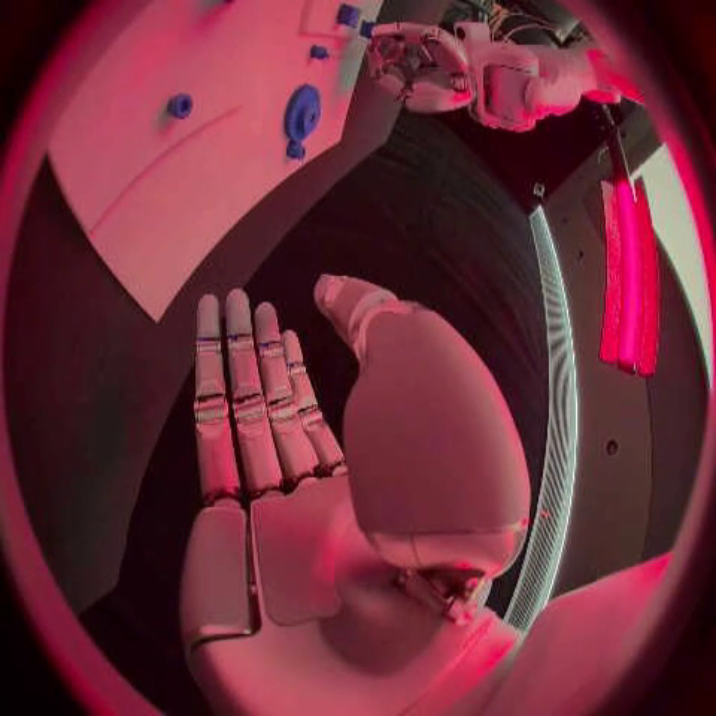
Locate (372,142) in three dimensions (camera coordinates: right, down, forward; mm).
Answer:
(58, -524, 477)

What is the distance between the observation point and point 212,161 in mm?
118

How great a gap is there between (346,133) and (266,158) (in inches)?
9.65

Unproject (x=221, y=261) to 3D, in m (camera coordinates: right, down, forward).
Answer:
(-0.172, -0.100, 0.219)

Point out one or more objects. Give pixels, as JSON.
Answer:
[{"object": "disc", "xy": [303, 115]}]

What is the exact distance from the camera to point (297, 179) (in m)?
0.279

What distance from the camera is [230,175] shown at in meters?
0.149

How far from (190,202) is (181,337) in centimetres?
14.2

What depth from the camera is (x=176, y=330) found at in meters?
0.187

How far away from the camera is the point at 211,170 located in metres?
0.123

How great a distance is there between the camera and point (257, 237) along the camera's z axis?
0.892ft

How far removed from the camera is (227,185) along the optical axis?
0.503 feet

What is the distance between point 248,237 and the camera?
24.8 centimetres

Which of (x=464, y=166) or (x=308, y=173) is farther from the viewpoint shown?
(x=464, y=166)

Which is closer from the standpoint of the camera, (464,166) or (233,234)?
(233,234)

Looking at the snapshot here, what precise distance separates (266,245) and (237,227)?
0.323ft

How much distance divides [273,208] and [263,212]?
0.027m
